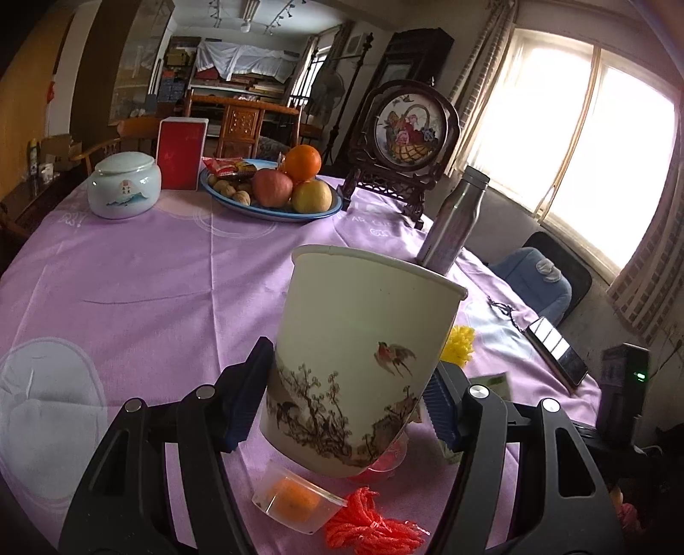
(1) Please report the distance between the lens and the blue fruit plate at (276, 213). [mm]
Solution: 384
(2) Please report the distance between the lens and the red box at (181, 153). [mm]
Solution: 359
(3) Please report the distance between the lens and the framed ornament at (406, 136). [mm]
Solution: 511
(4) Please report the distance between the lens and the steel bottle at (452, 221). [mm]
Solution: 393
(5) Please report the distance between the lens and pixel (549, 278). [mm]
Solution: 766
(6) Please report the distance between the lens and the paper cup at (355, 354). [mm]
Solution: 78
